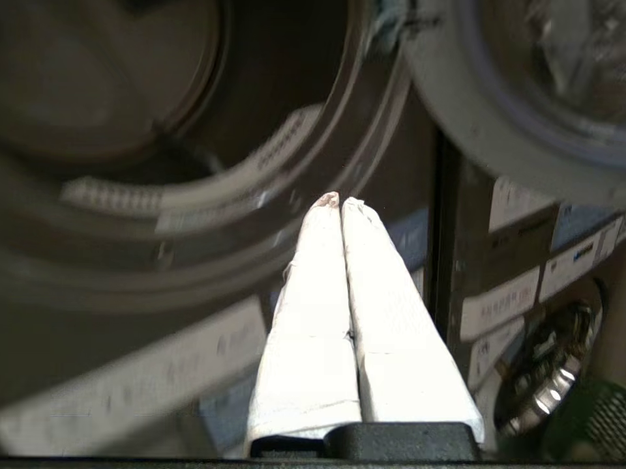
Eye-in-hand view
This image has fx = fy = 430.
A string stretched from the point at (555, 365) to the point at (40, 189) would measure 1302 millimeters.
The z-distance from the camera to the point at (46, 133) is 371 millimeters.
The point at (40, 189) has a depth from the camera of 374 millimeters.
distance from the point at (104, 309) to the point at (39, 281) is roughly 64 millimeters
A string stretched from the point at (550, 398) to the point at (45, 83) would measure 1372 millimeters.
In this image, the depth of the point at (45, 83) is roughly 360 millimeters.
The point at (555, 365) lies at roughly 1198 millimeters from the camera.
